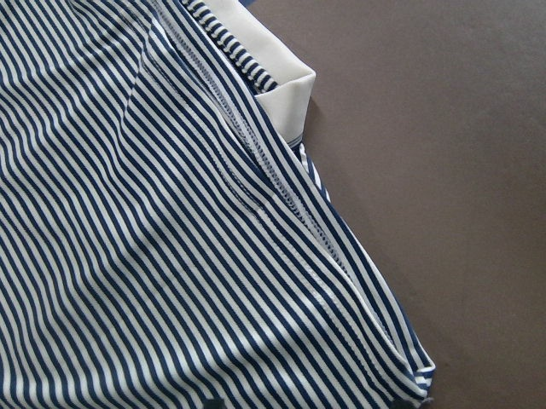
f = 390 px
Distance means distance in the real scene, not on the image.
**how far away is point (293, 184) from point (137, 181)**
9.6 centimetres.

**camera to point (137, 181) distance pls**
24.1 centimetres.

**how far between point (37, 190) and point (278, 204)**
15.5 centimetres.

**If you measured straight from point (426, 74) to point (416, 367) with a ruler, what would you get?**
17.1 centimetres.

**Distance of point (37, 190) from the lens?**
24.9 centimetres.

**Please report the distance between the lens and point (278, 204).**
22.3 centimetres.

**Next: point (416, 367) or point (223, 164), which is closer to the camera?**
Point (416, 367).

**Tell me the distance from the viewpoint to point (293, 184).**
22.3 centimetres.

